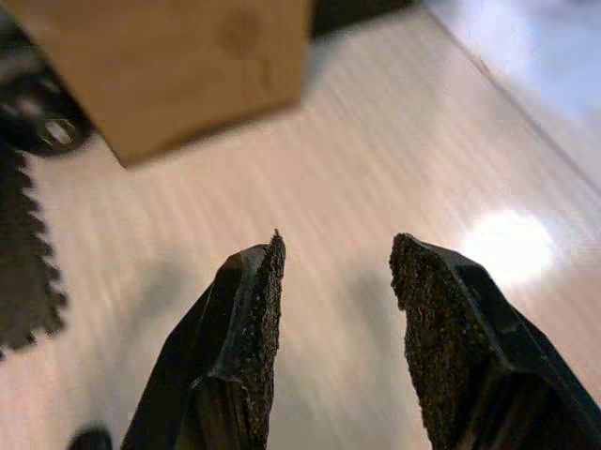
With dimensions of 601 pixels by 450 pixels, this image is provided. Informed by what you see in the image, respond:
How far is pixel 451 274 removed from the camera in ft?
0.250

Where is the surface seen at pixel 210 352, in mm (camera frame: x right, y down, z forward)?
(-15, 22, 63)

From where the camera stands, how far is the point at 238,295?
0.243 feet

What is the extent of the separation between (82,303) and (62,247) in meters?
0.119

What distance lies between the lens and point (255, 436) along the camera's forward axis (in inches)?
2.63

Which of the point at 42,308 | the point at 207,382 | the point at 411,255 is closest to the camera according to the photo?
the point at 207,382

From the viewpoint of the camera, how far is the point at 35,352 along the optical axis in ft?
2.024

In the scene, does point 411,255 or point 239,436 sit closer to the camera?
point 239,436

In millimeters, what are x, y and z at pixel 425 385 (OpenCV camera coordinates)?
(28, 36, 83)

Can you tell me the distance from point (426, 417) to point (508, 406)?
0.086ft

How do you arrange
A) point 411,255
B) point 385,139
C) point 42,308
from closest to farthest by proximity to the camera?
point 411,255 < point 42,308 < point 385,139

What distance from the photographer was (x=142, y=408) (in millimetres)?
60

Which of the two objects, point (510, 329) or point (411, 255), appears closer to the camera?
point (510, 329)

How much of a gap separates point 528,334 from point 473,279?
14mm

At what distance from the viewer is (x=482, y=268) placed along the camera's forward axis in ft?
0.256

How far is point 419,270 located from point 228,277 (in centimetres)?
4.5

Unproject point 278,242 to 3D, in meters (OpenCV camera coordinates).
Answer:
(-0.006, 0.005, 0.099)

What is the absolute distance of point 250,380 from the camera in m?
0.063

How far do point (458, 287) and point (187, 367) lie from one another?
0.051 m

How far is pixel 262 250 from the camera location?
0.091m

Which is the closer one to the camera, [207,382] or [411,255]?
[207,382]

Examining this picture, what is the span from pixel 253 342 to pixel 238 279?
0.60 inches

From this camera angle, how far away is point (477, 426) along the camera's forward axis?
0.064m
